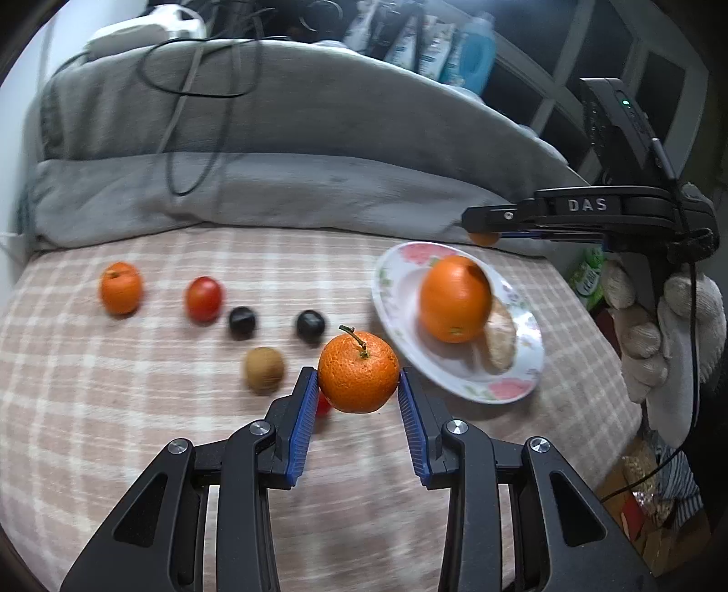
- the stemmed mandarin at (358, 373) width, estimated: 3.5 cm.
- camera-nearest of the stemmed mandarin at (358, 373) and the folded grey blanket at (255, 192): The stemmed mandarin.
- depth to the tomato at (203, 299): 17.6 cm.
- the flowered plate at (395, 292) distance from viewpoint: 23.7 cm.
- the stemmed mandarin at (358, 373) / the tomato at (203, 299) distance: 13.2 cm.
